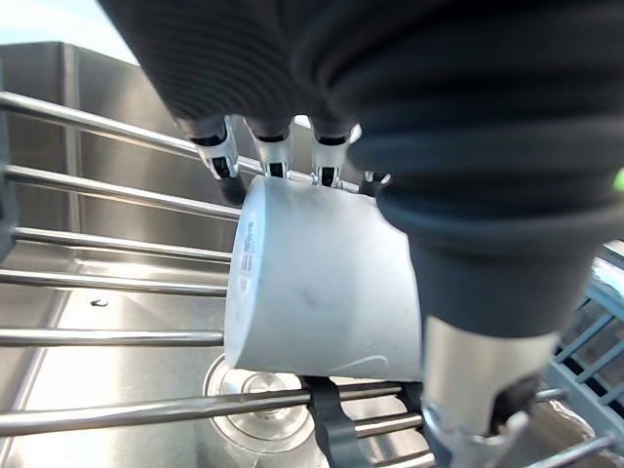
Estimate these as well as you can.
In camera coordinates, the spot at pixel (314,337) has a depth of 4 in.
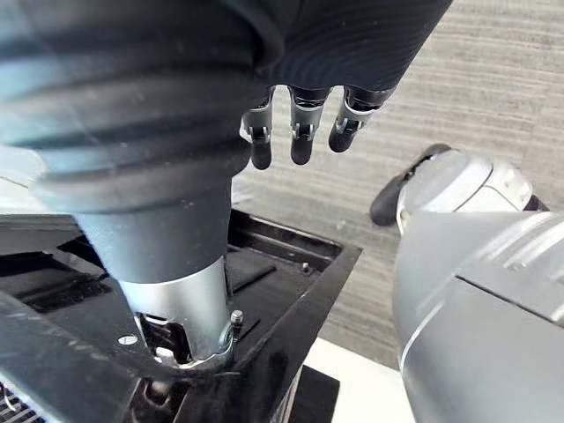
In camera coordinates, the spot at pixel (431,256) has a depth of 7 in.
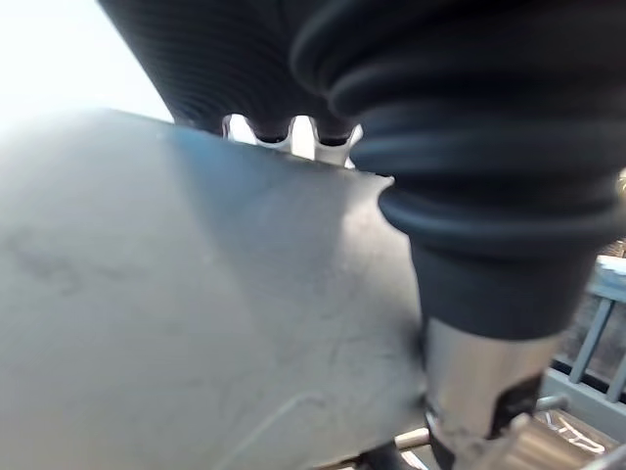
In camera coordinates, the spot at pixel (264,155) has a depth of 3 in.
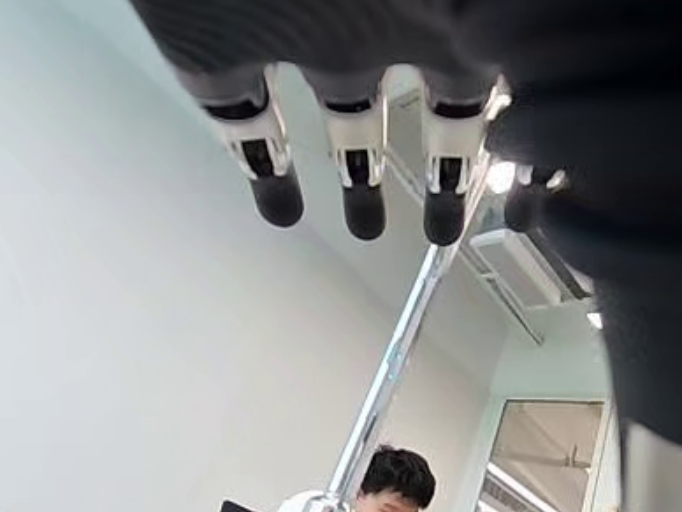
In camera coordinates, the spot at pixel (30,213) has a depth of 84 in.
